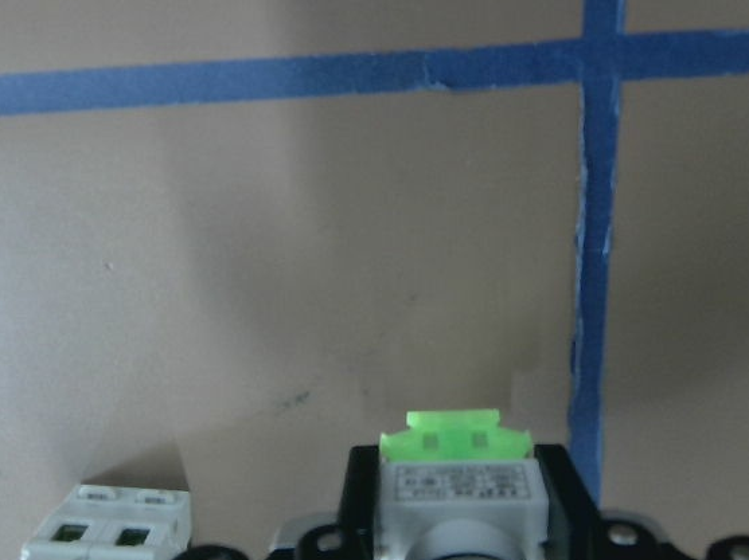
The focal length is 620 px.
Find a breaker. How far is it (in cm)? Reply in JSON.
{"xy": [109, 527], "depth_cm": 17.6}
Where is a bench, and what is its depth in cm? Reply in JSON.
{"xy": [311, 273], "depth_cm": 17.0}
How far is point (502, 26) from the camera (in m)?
0.149
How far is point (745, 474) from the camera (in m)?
0.193
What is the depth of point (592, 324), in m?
0.175
